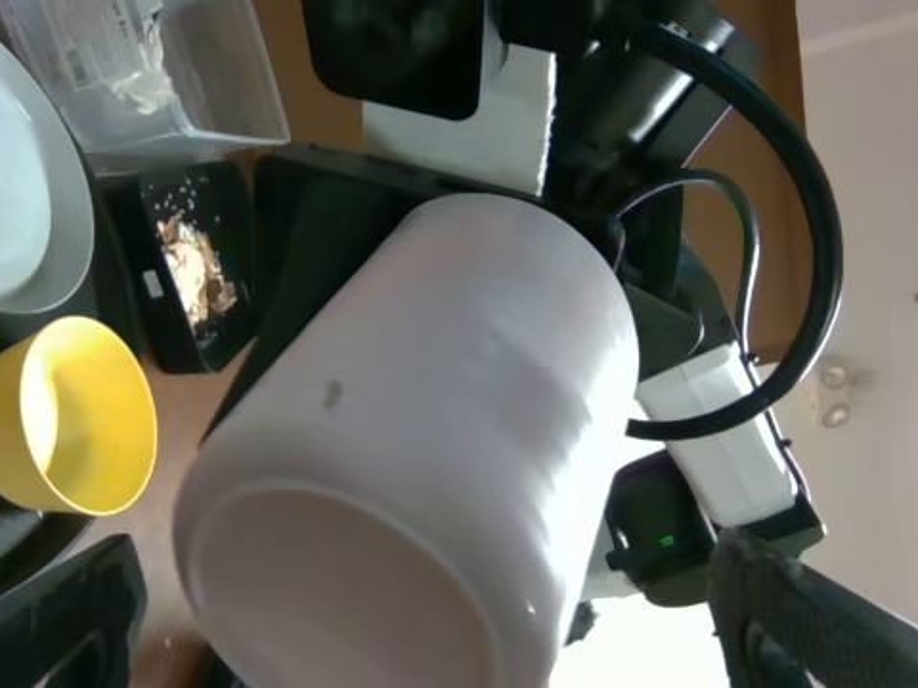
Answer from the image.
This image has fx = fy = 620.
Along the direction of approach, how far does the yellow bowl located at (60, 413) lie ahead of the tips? 0.269 metres
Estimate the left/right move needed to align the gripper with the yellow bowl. left: 0.240 metres
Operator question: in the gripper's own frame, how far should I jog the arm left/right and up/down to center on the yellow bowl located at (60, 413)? left: 0.240 metres / down: 0.144 metres
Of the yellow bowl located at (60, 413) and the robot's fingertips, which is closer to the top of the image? the yellow bowl located at (60, 413)
